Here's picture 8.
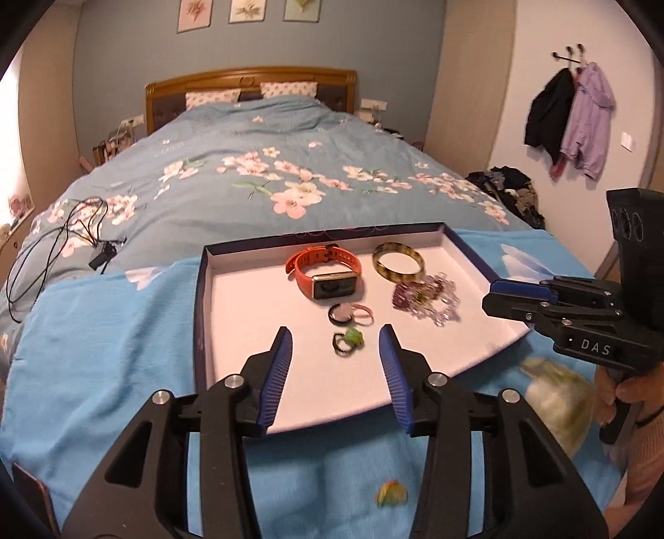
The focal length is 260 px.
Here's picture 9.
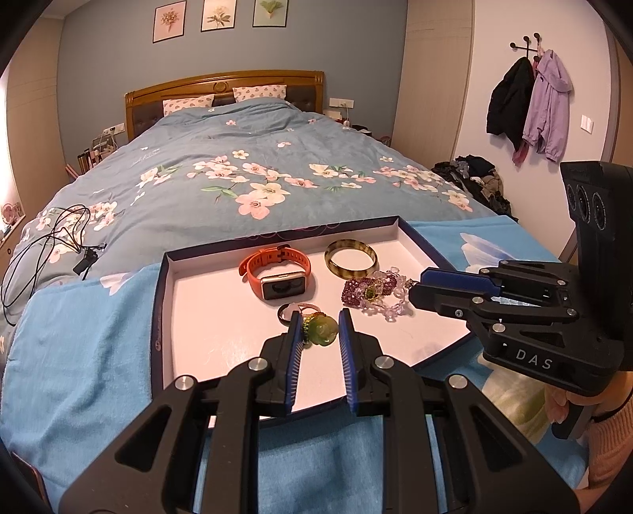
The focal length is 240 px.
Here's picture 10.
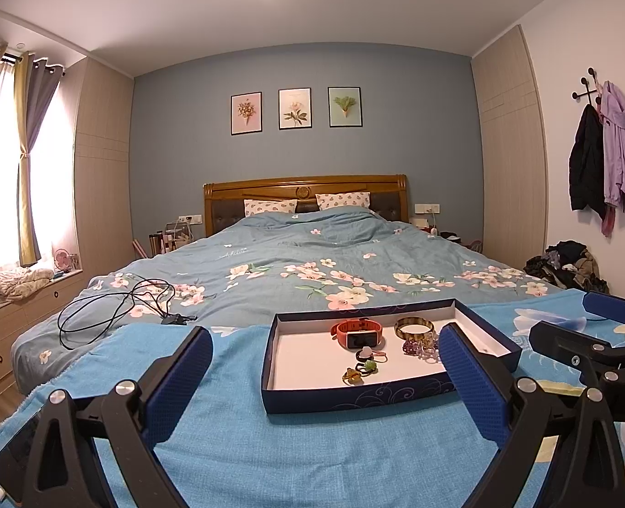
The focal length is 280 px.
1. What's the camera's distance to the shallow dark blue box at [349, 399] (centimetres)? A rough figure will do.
Roughly 25 centimeters.
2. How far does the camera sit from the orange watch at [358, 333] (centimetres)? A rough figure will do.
Roughly 36 centimeters.
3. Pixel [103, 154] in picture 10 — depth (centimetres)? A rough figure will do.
Roughly 199 centimeters.
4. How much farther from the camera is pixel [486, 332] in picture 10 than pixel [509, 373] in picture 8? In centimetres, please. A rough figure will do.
15 centimeters.
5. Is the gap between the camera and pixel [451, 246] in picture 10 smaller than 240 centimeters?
Yes.
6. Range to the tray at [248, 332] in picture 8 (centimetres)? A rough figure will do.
Roughly 20 centimeters.
